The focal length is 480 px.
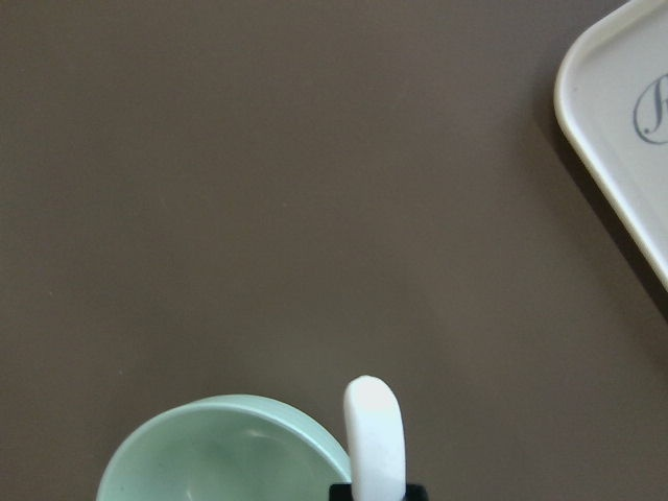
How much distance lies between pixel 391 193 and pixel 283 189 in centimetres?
5.8

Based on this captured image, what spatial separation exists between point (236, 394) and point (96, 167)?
151mm

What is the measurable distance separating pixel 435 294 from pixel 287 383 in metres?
0.093

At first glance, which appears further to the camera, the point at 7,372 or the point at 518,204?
the point at 7,372

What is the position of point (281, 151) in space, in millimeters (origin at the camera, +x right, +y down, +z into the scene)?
(-29, -51, 256)

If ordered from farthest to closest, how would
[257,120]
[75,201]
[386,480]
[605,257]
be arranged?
[75,201]
[257,120]
[605,257]
[386,480]

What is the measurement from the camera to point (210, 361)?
26.9 cm

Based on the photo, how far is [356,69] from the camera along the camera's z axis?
0.808 ft

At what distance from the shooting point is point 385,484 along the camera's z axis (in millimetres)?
120

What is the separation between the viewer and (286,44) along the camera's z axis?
252 millimetres

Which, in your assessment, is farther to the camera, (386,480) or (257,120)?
(257,120)

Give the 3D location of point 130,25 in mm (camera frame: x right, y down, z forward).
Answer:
(-113, -124, 266)

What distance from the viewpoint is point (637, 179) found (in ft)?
0.733

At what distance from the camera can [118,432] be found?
28.2cm

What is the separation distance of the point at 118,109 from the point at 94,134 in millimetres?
20

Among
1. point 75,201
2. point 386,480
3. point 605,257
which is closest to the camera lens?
point 386,480

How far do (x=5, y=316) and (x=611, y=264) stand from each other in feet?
1.110

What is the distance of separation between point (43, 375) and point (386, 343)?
0.207 m

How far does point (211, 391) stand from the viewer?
0.270 meters

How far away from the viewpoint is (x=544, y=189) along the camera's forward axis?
0.766 ft

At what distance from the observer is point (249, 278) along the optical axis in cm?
26.3

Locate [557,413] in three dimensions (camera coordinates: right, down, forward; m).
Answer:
(0.110, 0.082, 0.239)

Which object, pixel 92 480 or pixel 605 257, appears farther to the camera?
pixel 92 480
